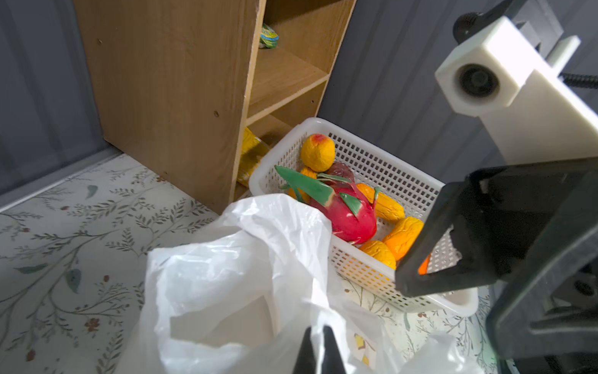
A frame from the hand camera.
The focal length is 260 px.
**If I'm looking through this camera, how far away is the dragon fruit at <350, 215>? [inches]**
about 15.5 in

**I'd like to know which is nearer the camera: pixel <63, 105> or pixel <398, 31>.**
pixel <63, 105>

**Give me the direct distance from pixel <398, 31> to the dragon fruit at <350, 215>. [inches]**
about 14.6 in

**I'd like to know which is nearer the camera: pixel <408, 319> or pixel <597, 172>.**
pixel <597, 172>

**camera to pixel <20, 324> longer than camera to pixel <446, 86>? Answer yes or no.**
yes

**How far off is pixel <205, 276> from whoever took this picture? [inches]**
about 5.6 in

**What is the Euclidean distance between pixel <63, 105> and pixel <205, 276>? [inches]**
about 16.5 in

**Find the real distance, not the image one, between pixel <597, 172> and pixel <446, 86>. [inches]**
about 2.9 in

